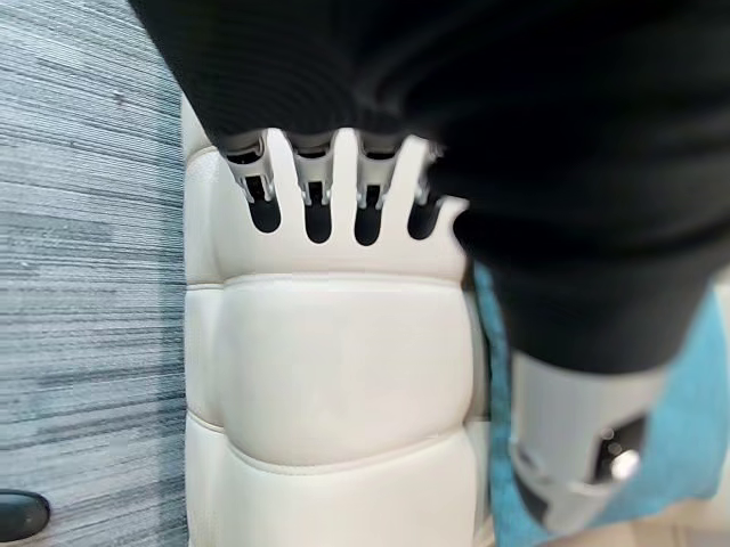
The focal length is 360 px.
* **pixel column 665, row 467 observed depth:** 41.8 centimeters
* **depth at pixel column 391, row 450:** 36.5 centimeters
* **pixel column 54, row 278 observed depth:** 49.7 centimeters
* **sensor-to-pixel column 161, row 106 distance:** 57.7 centimeters
